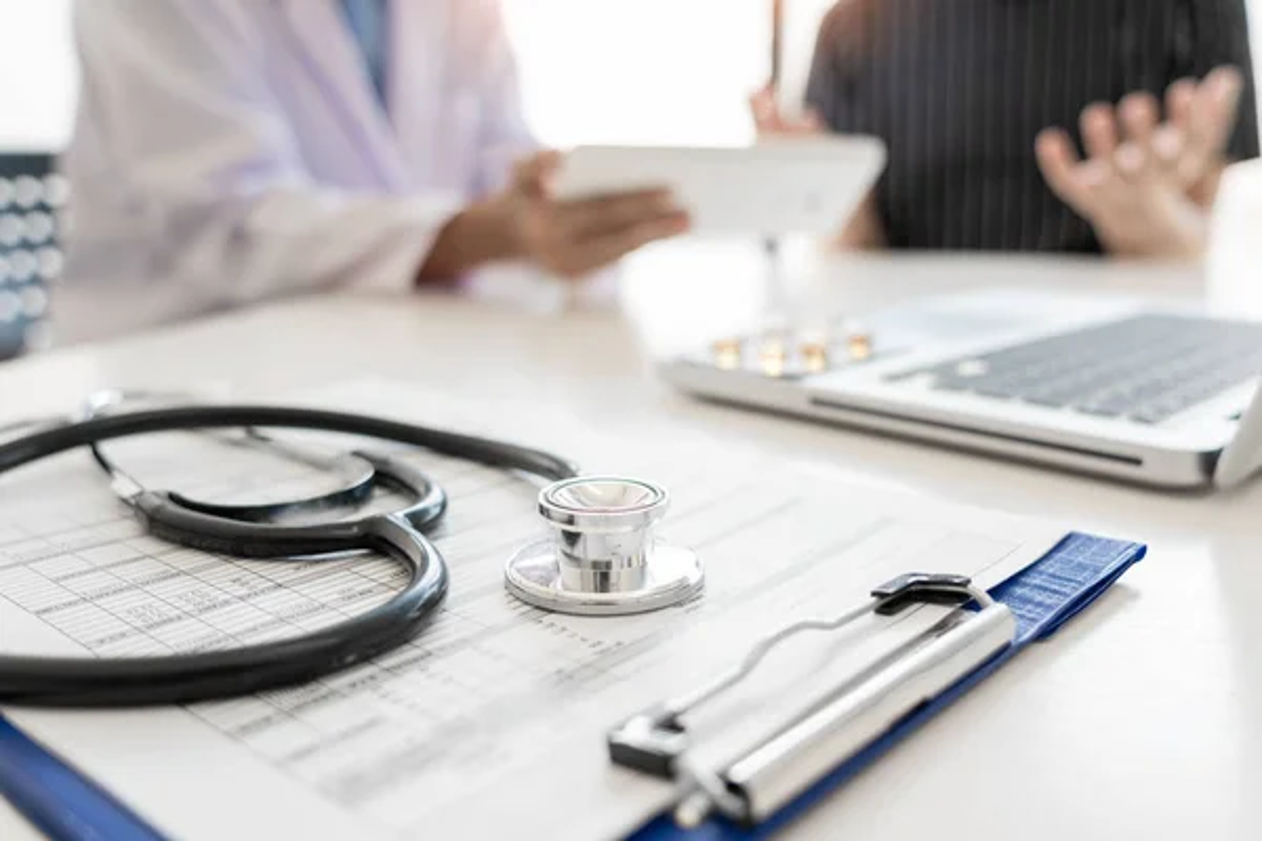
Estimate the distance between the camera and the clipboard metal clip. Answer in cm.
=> About 47.2 cm
